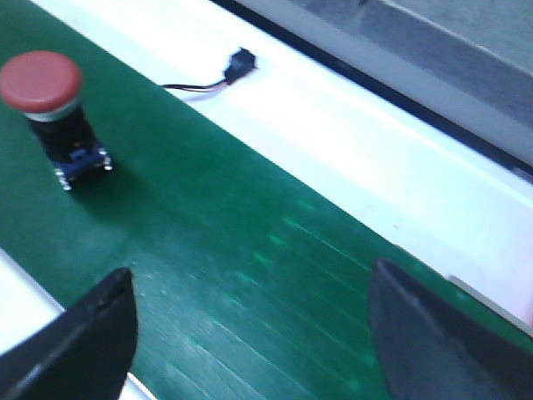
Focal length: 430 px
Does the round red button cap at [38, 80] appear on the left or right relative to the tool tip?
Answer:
left
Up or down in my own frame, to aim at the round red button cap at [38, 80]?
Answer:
up
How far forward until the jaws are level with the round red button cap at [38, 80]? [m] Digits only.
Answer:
0.099
